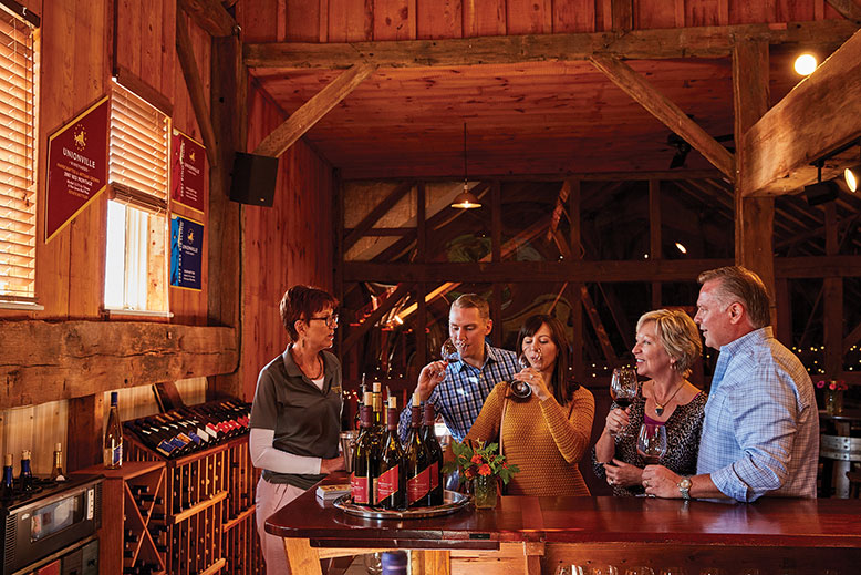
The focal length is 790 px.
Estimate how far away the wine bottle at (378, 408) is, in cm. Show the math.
Opposite edges: (377, 381), (379, 435)
True size ~ 18.0 cm
Size in pixels = sqrt((379 - 377)**2 + (435 - 381)**2) = 54 px
Distance = focal length * true size / size in pixels = 790 * 18.0 / 54 = 263.3 cm
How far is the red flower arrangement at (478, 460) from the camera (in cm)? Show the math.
Opposite edges: (445, 464), (520, 470)
True size ~ 22.7 cm
Size in pixels = sqrt((520 - 445)**2 + (470 - 464)**2) = 75 px
Distance = focal length * true size / size in pixels = 790 * 22.7 / 75 = 239.1 cm
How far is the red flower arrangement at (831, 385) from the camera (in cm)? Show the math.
Opposite edges: (815, 384), (847, 385)
True size ~ 28.7 cm
Size in pixels = sqrt((847 - 815)**2 + (385 - 384)**2) = 32 px
Distance = focal length * true size / size in pixels = 790 * 28.7 / 32 = 708.5 cm
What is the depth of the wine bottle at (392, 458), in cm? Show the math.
Opposite edges: (391, 406), (390, 510)
True size ~ 30.7 cm
Size in pixels = sqrt((391 - 390)**2 + (510 - 406)**2) = 104 px
Distance = focal length * true size / size in pixels = 790 * 30.7 / 104 = 233.2 cm
